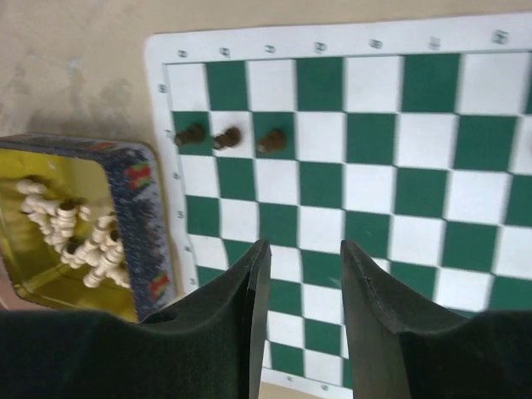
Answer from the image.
lateral correction for the board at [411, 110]:
right
